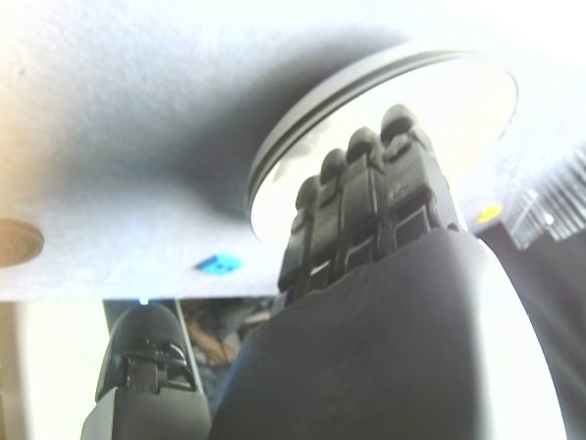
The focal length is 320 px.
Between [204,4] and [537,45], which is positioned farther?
[537,45]

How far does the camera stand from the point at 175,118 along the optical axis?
0.163m

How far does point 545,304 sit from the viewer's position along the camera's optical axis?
789mm

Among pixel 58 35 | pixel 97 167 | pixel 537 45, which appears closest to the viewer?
pixel 58 35

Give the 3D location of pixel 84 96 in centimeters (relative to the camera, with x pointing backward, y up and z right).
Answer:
(-13.7, 4.9, -8.4)

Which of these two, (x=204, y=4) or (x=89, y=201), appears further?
(x=89, y=201)

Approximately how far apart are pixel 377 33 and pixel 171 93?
10.3 cm

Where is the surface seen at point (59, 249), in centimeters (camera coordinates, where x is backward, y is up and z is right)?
(-21.7, -2.0, -15.3)

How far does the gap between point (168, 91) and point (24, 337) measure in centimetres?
54.0

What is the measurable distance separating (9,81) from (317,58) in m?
0.125

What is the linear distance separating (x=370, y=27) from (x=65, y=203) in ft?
0.606

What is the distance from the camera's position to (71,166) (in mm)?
164

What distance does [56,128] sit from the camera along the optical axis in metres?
0.143

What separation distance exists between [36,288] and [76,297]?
0.042 meters

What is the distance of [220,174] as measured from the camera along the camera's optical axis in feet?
0.704

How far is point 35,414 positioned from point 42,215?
0.438 m

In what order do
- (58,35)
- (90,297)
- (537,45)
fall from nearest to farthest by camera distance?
(58,35) → (537,45) → (90,297)

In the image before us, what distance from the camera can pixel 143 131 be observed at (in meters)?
0.163

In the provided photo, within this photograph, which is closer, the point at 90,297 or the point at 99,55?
the point at 99,55

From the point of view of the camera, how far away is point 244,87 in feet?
0.535

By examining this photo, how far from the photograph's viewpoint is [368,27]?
15.9 centimetres

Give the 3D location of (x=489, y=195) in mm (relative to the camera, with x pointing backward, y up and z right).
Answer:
(-545, 42, 340)

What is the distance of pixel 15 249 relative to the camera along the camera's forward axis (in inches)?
7.79
